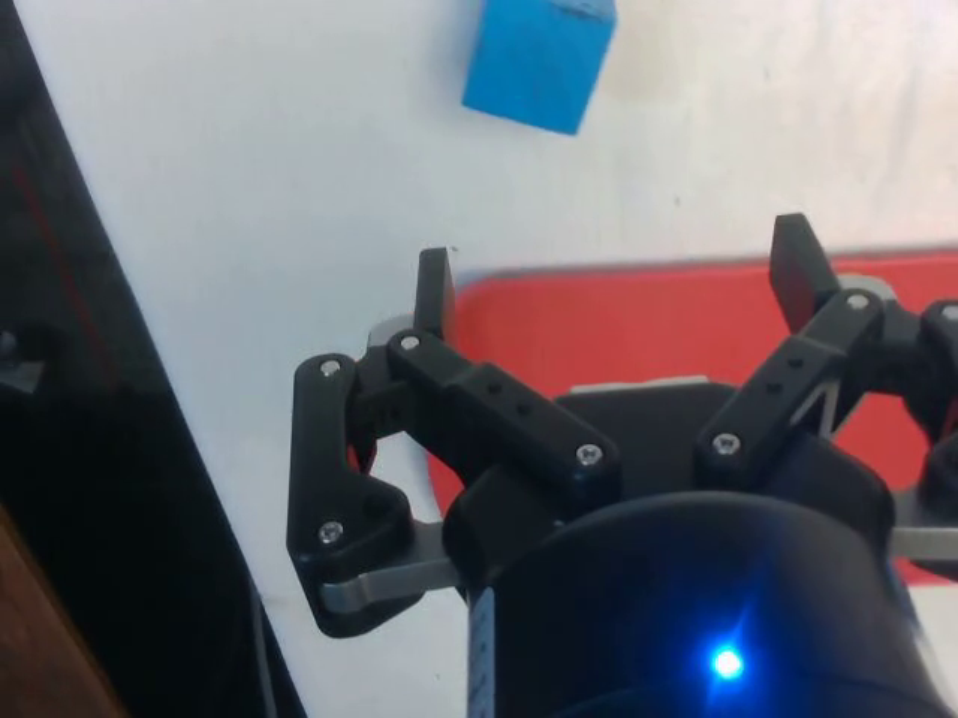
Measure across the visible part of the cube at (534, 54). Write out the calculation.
True span ≈ 5.0 cm
Opposite edges: (476, 40), (601, 70)
Apparent span = √((601 - 476)² + (70 - 40)²) = 129 px
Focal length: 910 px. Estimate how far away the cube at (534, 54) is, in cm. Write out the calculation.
Depth = focal length × true span / apparent span = 910 × 5.0 / 129 = 35.3 cm
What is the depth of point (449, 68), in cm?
40.9
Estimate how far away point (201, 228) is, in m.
0.469
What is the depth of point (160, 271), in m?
0.489
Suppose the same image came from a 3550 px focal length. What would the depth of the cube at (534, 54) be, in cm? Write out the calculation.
Depth = focal length × true span / apparent span = 3550 × 5.0 / 129 = 137.6 cm
